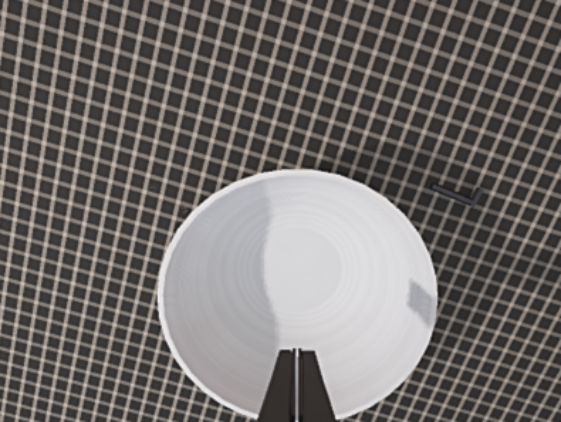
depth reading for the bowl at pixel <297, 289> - 24.3 cm
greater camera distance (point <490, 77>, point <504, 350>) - Point <504, 350>
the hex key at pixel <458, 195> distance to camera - 22.0 cm
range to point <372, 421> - 27.1 cm
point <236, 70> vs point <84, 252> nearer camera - Point <236, 70>
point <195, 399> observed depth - 27.5 cm
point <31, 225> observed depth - 24.6 cm
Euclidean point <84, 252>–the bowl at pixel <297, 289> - 15.2 cm
